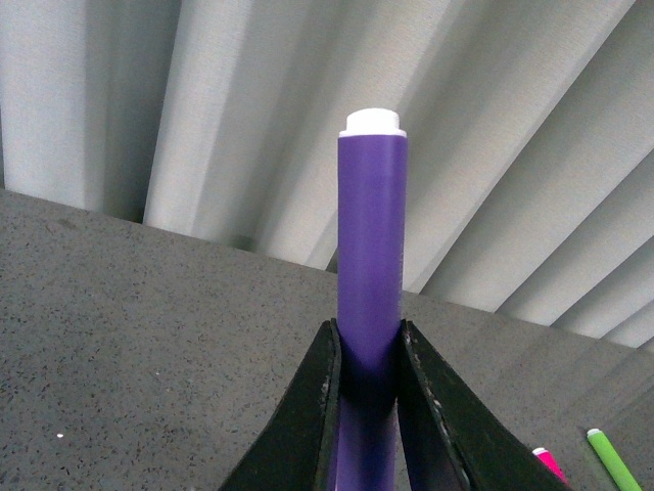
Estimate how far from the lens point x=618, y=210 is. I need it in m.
0.457 m

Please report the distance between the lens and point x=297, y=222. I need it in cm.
42.4 cm

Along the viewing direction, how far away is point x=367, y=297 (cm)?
8.8 cm

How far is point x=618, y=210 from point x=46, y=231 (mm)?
578 mm

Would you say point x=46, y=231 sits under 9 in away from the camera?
no

